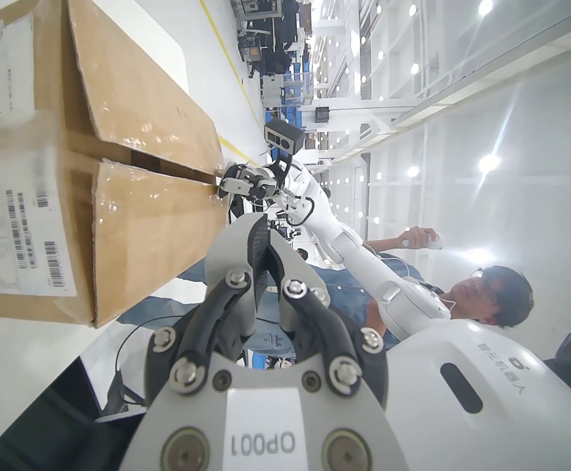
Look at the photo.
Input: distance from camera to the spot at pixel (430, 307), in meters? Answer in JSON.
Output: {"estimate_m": 0.471}
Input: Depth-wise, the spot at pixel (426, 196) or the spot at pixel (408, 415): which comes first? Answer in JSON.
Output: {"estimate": "spot at pixel (408, 415)"}
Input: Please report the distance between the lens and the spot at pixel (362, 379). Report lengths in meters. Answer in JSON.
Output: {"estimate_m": 0.061}
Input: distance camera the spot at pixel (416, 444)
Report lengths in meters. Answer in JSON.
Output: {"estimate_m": 0.239}
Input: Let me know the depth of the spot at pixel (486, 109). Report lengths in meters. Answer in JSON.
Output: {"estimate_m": 4.741}
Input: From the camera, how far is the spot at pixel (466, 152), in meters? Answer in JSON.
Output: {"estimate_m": 5.304}
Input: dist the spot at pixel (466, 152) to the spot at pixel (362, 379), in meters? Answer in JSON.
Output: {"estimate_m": 7.626}
